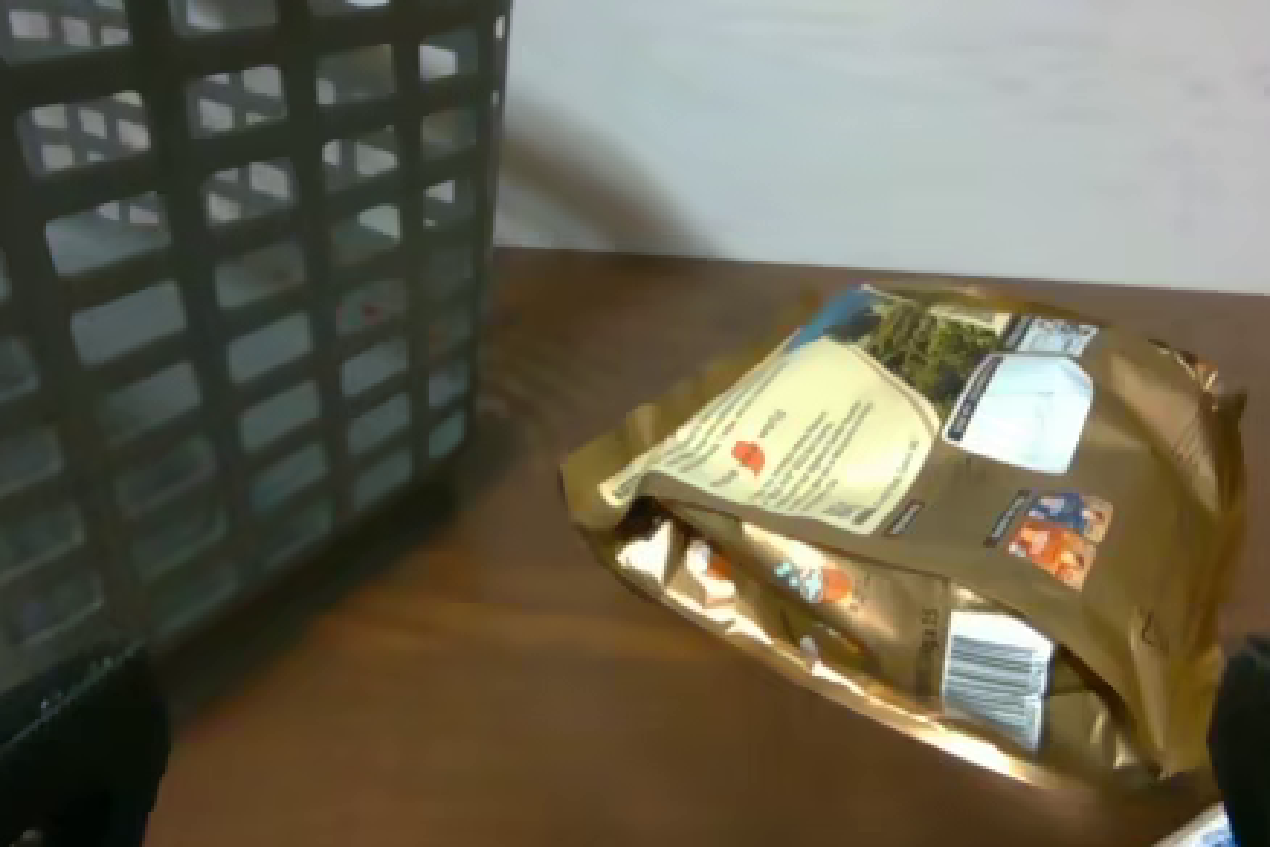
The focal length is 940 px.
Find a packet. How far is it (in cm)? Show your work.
Position in the image: (923, 500)
Edge pixels: (637, 410), (1217, 603)
Apparent span = sqrt((1217 - 637)^2 + (603 - 410)^2) = 611 px
Real span: about 22.0 cm
Distance from the camera = focal length * real span / apparent span = 940 * 22.0 / 611 = 33.8 cm
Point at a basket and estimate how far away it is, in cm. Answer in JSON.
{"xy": [143, 68], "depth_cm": 19.8}
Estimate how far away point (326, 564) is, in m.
0.360
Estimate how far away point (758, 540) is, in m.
0.311
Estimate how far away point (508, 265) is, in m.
0.608
